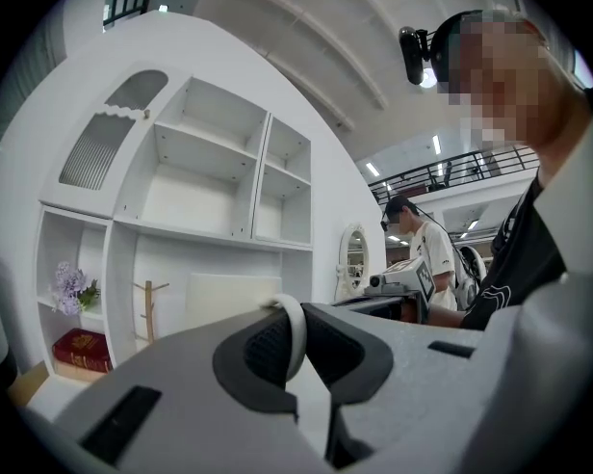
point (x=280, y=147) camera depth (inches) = 31.0
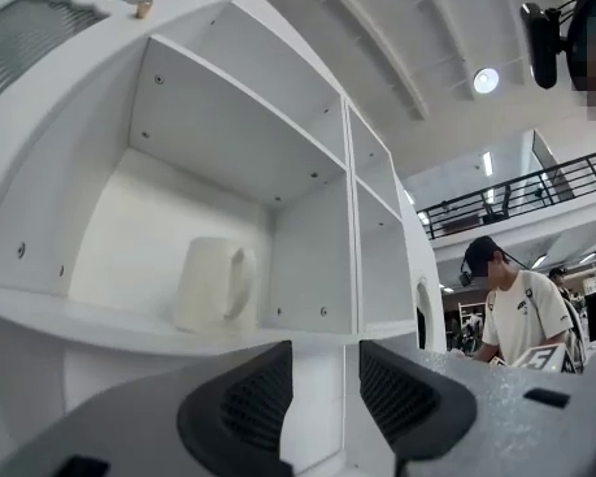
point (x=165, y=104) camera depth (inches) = 9.9
